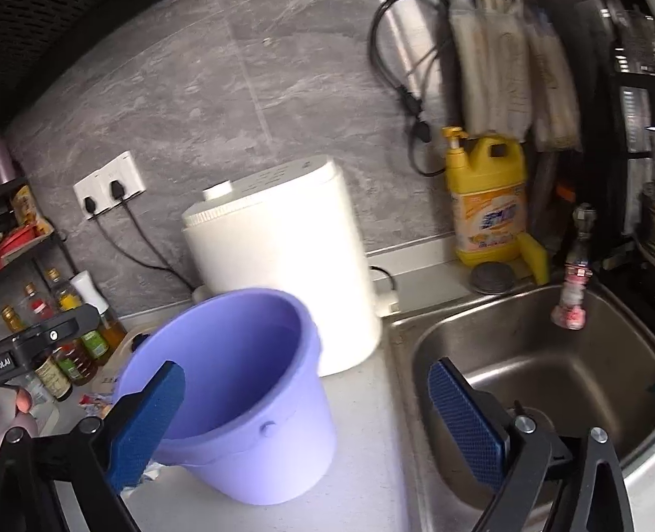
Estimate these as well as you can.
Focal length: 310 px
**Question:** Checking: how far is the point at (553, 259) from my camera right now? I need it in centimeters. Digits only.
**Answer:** 43.4

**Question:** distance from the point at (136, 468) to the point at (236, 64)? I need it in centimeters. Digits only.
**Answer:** 53.0

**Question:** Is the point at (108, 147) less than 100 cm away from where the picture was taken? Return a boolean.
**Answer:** true

